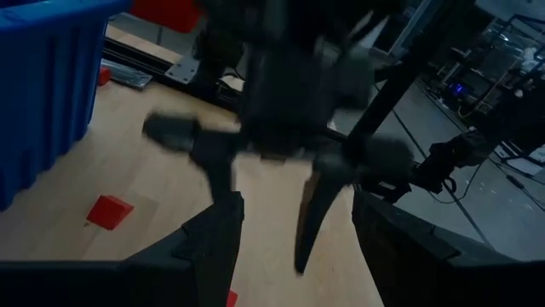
> How much more distant from the viewpoint is pixel 50,77 than pixel 223,234? [millimetres] Answer in a sentence.
The distance from the camera to pixel 50,77 exceeds that to pixel 223,234 by 165 mm.
> Based on this photo, what's the distance between pixel 150,90 and pixel 288,94? [millimetres] Answer in a sentence.
In the real scene, pixel 150,90 and pixel 288,94 are separated by 467 mm, point to point.
> Does pixel 150,90 fall at a range of less than 1000 mm from the camera? Yes or no?
Yes.
> does the camera sit more than 220 mm from pixel 288,94
Yes or no?
No.
> How far does pixel 274,187 lie from the point of view of this shot? [millimetres] Answer in a sentence.
The camera is separated from pixel 274,187 by 475 mm.
> Less than 500 mm from the camera: is that where pixel 86,166 is? Yes or no?
Yes.
